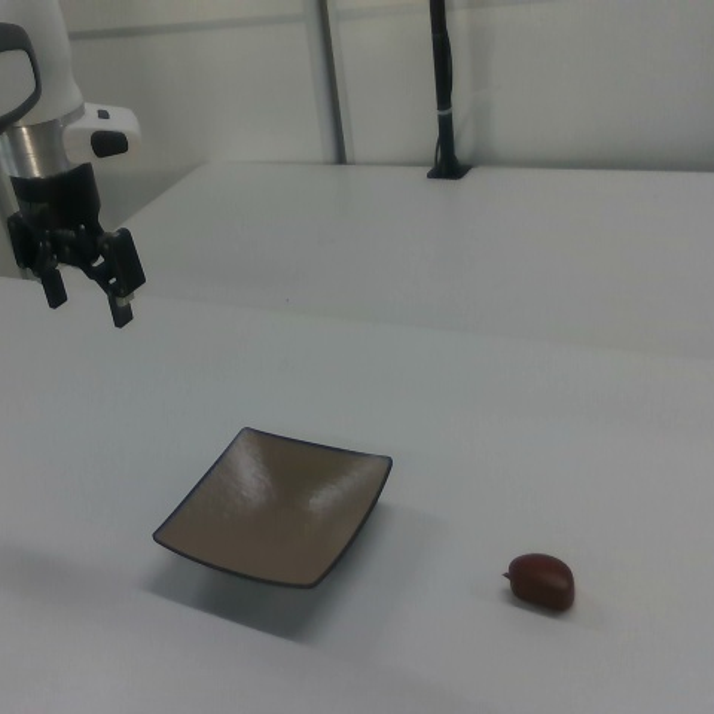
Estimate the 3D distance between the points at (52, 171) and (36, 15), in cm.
13.0
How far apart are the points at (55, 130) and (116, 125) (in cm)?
5.4
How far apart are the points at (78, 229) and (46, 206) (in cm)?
4.1
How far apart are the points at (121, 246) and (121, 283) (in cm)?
3.6
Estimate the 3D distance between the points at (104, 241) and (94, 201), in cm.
4.3
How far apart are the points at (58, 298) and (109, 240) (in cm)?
14.4
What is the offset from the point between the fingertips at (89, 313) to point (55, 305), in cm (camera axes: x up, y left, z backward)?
0.9, 3.9, -1.7
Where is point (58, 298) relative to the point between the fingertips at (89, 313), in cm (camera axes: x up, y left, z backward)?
1.6, 3.6, -1.8
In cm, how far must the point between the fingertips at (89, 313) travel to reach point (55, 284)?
4.9
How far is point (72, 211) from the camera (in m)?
0.83
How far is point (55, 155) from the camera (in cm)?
78.7
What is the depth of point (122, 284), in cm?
85.1
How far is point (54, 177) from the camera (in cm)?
82.7
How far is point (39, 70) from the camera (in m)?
0.74
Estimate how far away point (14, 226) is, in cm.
89.5
